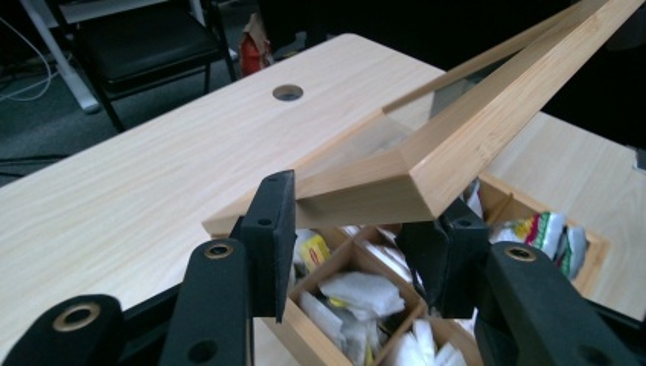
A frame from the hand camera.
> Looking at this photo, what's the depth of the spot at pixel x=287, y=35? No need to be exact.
176 centimeters
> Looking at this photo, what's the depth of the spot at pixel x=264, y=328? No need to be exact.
29 centimeters
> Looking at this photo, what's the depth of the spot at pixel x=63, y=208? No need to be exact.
37 centimeters
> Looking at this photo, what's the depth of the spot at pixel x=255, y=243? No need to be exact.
8 centimeters
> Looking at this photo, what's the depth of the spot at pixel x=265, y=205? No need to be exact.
9 centimeters
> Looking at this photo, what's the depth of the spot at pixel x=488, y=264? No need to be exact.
7 centimeters
